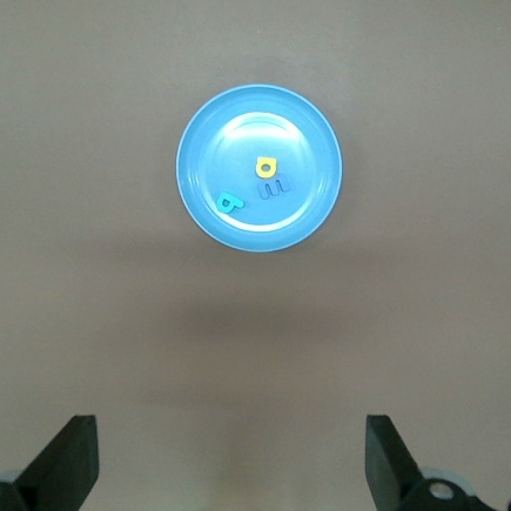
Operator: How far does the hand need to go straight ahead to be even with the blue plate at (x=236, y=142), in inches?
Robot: Around 16.0 in to go.
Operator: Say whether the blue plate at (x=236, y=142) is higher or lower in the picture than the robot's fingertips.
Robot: The blue plate at (x=236, y=142) is higher in the picture.
